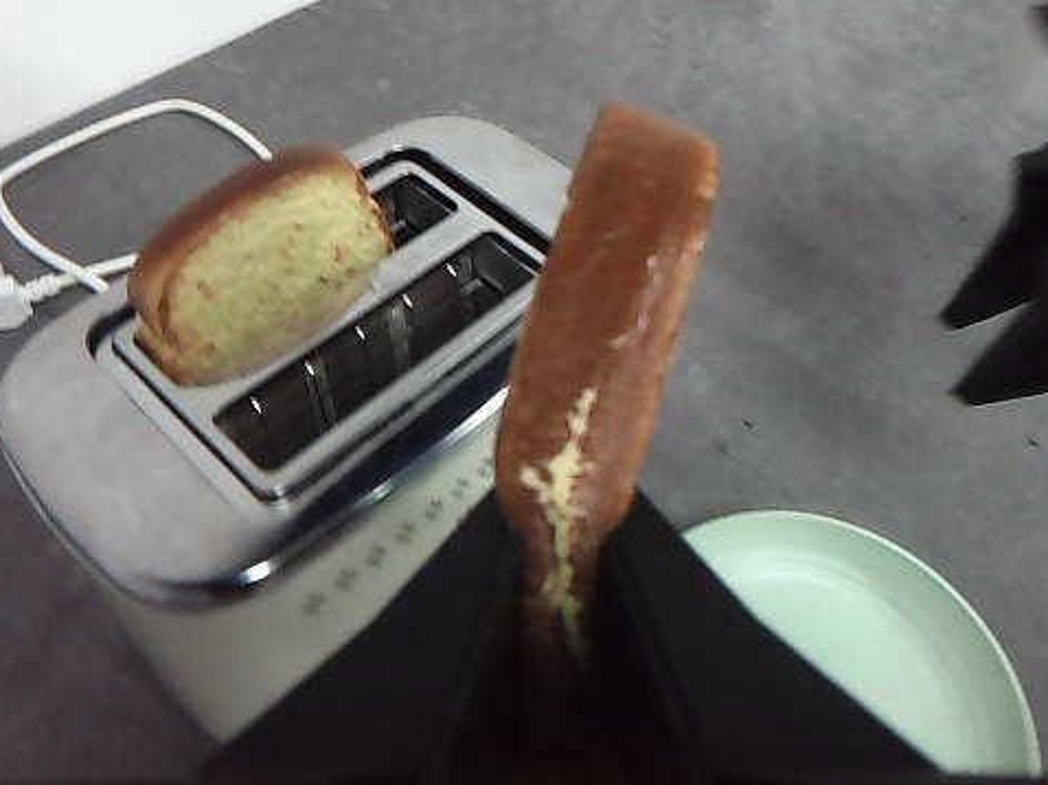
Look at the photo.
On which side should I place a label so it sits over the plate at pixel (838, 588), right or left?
right
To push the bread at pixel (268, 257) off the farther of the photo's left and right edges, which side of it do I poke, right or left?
left
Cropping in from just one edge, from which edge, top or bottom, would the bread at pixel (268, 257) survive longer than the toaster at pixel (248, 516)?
bottom
